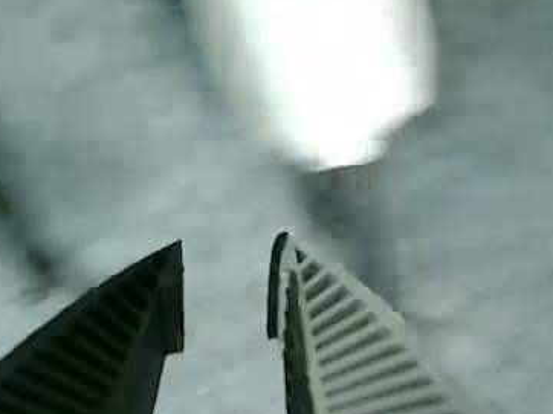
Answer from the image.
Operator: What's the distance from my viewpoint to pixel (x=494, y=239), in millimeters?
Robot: 170 millimeters
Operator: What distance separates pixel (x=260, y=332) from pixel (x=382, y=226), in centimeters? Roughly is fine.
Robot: 4 centimeters
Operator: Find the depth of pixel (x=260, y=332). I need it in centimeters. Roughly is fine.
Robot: 18 centimeters
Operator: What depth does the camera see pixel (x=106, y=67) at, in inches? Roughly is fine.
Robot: 5 inches
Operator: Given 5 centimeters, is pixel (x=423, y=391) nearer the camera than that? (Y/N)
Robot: N
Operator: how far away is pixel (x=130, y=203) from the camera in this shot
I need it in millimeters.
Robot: 156 millimeters
